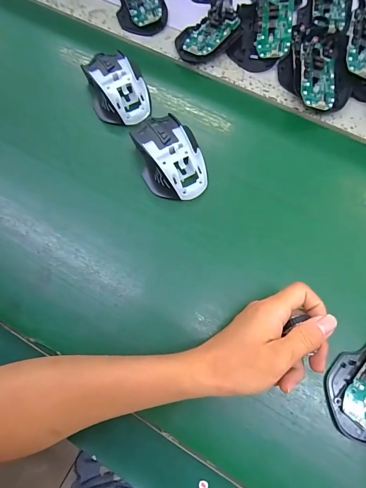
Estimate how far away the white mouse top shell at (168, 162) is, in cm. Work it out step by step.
Edge pixels: (159, 117), (184, 200)
Physical span ≈ 10.3 cm
Span in pixels = sqrt((184 - 159)^2 + (200 - 117)^2) = 87 px
Focal length ≈ 300 px
Distance from the camera = focal length * physical span / span in pixels = 300 * 10.3 / 87 = 35.5 cm
